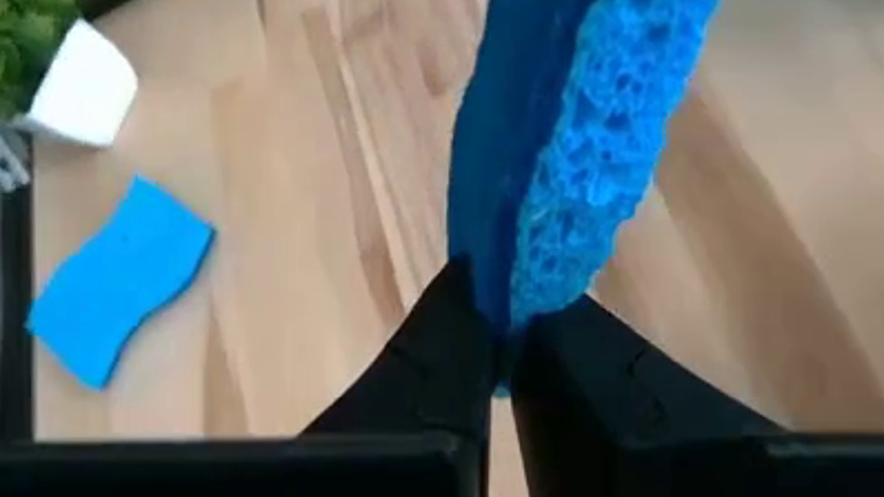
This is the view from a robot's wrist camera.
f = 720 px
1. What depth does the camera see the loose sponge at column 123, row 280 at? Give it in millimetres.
399 mm
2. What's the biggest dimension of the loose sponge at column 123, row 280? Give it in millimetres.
107 mm
